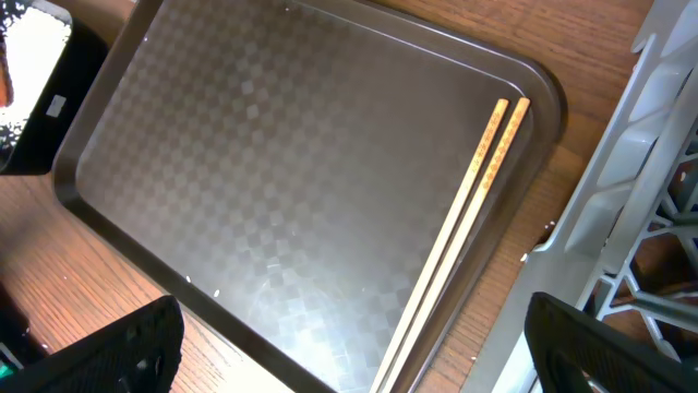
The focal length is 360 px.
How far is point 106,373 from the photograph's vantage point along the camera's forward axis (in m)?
0.067

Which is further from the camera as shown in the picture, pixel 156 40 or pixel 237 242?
pixel 156 40

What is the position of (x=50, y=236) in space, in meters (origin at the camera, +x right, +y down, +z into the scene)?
(-0.315, 0.044, 0.374)

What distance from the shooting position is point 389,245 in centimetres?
27.4

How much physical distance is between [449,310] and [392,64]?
0.197 meters

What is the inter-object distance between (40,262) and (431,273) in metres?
0.405

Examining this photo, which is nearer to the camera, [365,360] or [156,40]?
[365,360]

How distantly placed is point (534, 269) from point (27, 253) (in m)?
0.491

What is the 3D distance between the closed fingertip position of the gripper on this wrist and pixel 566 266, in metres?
0.145

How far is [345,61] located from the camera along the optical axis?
30.3 cm

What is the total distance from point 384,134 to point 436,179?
0.181 ft

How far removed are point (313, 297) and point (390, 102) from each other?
0.170m

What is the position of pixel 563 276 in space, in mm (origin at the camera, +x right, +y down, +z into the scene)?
(112, 42, 181)

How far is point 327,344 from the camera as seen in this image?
0.277 meters

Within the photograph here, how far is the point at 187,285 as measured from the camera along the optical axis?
317 mm

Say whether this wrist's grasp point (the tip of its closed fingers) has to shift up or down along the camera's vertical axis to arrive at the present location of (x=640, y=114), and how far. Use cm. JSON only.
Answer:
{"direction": "up", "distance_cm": 7.8}

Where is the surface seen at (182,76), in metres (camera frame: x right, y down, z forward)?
(-0.162, -0.117, 0.349)

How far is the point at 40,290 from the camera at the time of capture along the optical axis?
0.369 metres

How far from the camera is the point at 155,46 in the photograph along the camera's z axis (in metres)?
0.364

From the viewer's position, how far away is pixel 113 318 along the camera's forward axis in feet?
1.114

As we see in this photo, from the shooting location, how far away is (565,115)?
254mm

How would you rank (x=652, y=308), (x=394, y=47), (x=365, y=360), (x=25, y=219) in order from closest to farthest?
(x=652, y=308)
(x=365, y=360)
(x=394, y=47)
(x=25, y=219)

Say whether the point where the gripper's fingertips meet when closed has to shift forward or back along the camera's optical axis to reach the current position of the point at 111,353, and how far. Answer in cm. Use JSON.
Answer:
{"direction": "back", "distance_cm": 2.7}

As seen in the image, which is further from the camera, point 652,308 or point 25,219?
point 25,219

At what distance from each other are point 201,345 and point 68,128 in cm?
27.2

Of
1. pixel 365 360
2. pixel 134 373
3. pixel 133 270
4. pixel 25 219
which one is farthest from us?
pixel 25 219

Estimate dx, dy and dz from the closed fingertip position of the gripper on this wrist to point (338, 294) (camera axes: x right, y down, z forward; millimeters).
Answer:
(-5, 44, 185)
